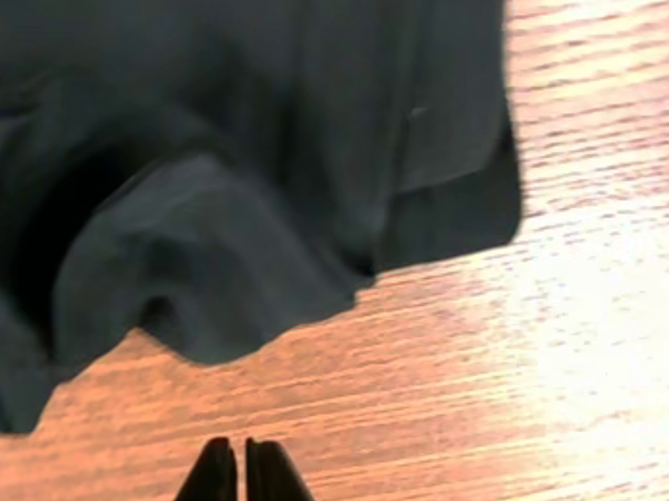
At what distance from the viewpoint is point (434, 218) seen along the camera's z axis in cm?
14.8

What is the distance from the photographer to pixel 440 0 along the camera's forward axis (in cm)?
12.5

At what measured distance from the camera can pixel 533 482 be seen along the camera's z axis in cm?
19.6

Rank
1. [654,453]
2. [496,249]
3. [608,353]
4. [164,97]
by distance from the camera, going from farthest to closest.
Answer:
[654,453] → [608,353] → [496,249] → [164,97]

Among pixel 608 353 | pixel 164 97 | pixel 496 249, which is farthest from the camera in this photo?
pixel 608 353

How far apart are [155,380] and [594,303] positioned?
0.11m

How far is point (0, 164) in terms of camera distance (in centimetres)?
12.2

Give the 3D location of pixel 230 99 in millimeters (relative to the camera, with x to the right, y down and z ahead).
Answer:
(-22, -31, 127)

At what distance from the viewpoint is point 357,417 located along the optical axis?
172 millimetres

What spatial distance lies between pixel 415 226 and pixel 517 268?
3.0cm

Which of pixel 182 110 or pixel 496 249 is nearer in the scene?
pixel 182 110

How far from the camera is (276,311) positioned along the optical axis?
0.15 meters

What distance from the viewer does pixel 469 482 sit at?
0.19 m

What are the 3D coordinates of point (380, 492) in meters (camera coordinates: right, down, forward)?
(0.013, 0.070, 0.186)

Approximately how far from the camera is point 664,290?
172 mm

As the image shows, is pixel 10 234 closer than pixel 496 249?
Yes

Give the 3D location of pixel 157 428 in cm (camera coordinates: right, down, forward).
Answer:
(-4.7, 4.7, 16.1)

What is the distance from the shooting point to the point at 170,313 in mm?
144

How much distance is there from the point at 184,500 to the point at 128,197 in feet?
0.24

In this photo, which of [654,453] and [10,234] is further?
[654,453]

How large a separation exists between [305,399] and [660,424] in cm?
10.6

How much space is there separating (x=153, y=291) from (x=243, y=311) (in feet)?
0.07
